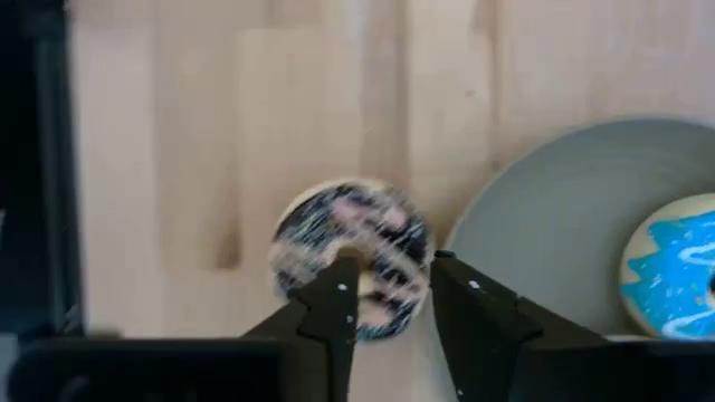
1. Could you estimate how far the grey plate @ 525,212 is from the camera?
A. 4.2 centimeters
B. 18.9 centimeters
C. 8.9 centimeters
B
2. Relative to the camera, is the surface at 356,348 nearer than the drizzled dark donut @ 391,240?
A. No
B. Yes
A
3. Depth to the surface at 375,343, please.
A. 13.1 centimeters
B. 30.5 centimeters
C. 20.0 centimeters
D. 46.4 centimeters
C
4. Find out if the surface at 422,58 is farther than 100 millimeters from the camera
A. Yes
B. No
A
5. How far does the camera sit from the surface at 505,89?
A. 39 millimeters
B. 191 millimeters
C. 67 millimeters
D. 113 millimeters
B
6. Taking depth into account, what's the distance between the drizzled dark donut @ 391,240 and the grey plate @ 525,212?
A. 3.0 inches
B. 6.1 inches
A
